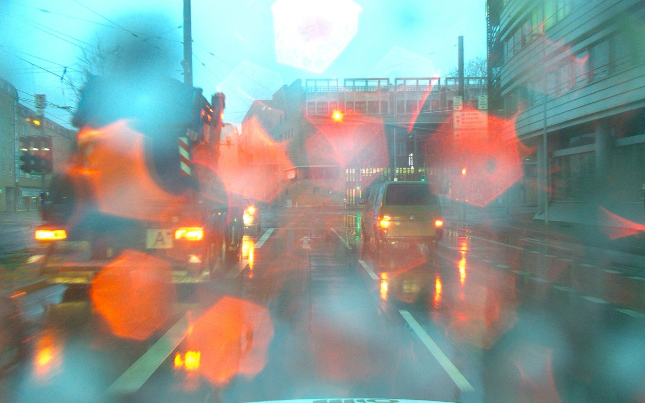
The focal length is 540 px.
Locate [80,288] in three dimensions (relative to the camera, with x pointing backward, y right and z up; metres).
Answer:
(-8.19, -3.74, -1.31)

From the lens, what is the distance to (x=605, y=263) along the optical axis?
22.7 meters

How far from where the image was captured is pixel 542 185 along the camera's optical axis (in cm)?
2846

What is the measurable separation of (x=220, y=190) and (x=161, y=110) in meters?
1.58

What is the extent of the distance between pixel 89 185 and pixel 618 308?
27.2 feet

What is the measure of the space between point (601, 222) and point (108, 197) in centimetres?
1984

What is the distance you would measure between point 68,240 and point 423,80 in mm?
30373

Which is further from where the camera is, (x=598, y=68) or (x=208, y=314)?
(x=598, y=68)

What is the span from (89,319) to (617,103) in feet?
64.6

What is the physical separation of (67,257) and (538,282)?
31572 millimetres

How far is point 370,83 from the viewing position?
1421 inches

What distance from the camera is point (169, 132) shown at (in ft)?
28.8

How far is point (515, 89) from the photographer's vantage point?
34497 mm

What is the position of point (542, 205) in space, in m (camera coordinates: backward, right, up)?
(-28.54, 11.27, -0.33)

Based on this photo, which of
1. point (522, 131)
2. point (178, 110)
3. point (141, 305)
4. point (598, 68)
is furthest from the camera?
point (522, 131)

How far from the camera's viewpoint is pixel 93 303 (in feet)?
26.0

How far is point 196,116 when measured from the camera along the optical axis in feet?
29.6

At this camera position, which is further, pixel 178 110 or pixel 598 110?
pixel 598 110

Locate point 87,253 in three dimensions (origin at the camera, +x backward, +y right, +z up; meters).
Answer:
(-8.17, -3.62, -0.79)

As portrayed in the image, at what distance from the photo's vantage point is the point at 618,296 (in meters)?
8.66

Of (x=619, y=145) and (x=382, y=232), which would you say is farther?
(x=619, y=145)

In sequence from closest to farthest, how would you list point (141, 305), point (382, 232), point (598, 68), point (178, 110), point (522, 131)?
point (141, 305)
point (178, 110)
point (382, 232)
point (598, 68)
point (522, 131)

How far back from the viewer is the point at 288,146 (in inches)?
370
